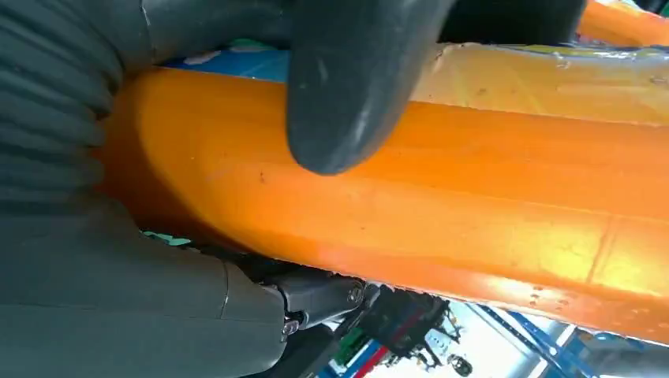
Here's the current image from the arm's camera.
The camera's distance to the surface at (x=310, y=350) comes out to 77.1 centimetres.
